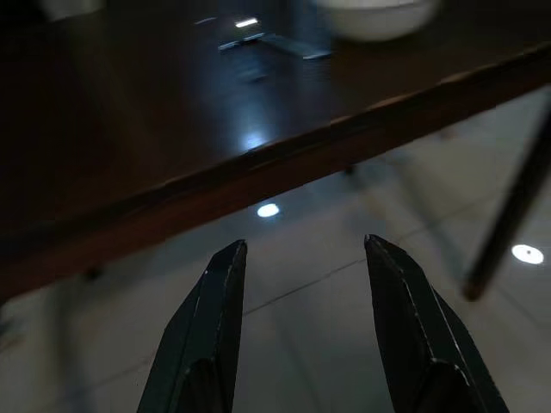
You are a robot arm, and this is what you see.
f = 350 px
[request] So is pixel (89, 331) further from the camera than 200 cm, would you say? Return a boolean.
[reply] false
